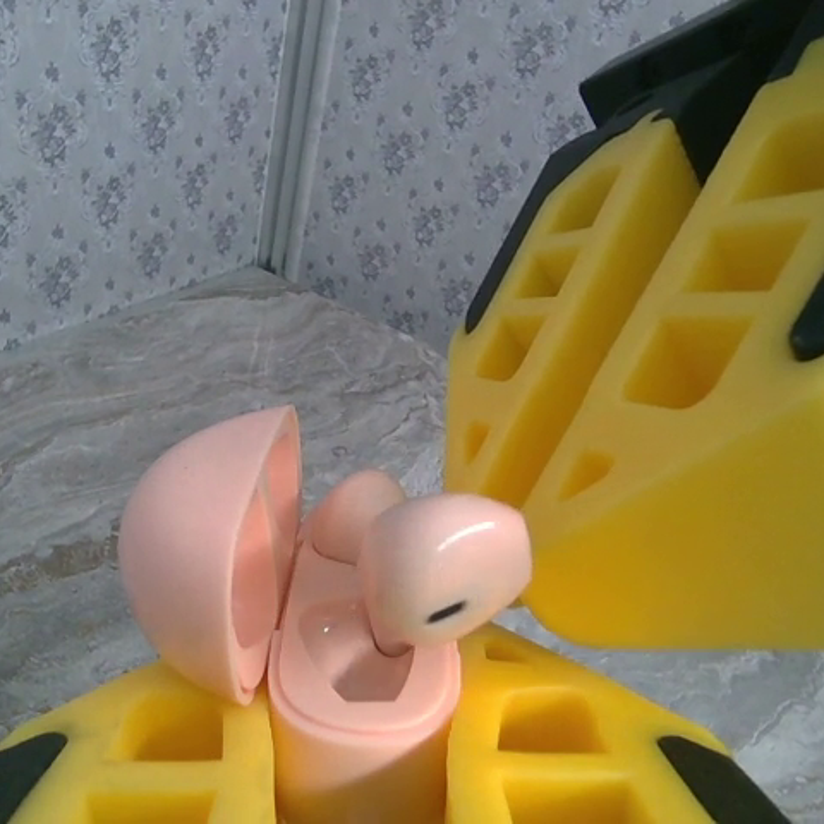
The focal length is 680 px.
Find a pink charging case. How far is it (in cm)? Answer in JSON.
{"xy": [349, 694], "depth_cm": 6.9}
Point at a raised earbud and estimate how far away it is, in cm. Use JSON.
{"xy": [443, 572], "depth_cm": 6.0}
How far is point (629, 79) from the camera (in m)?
0.111
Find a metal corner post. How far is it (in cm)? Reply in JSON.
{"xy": [306, 138], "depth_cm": 79.1}
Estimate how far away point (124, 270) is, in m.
0.678
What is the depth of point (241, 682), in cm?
6.5
